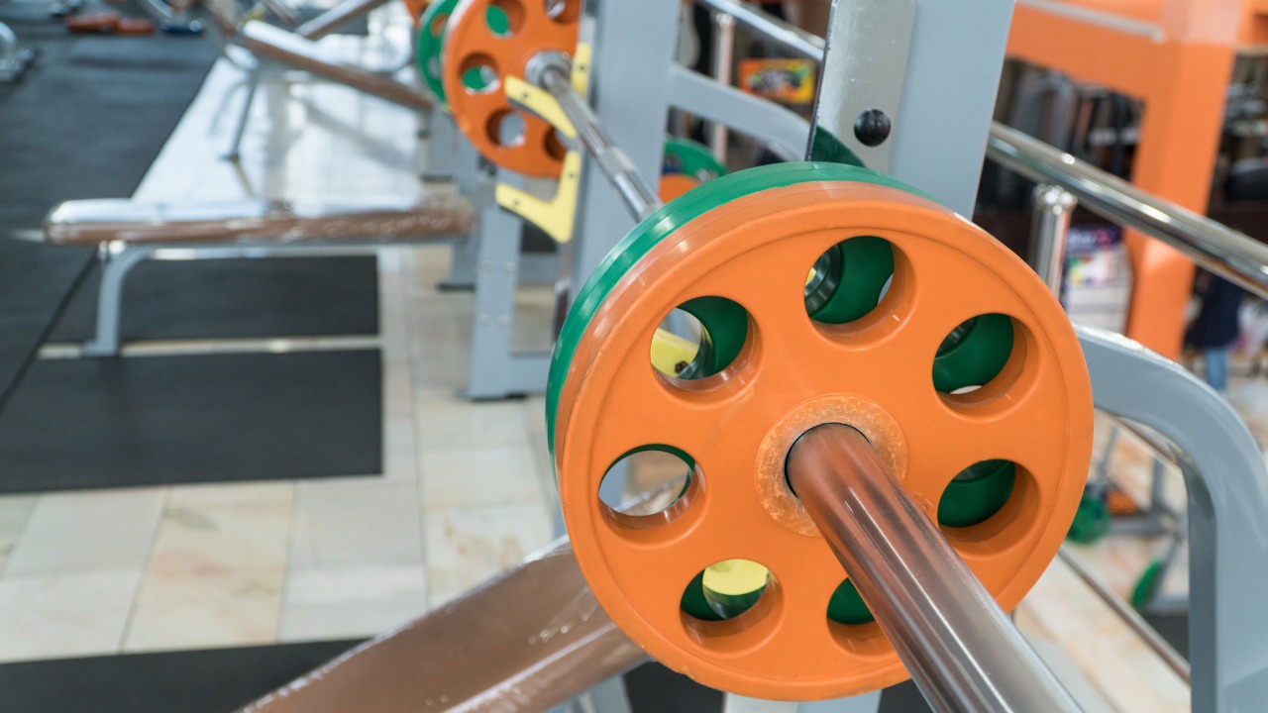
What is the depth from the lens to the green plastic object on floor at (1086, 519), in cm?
554.3
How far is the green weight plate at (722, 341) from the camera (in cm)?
63.0
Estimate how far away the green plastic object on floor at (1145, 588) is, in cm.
464.8
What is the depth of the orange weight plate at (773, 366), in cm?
59.1
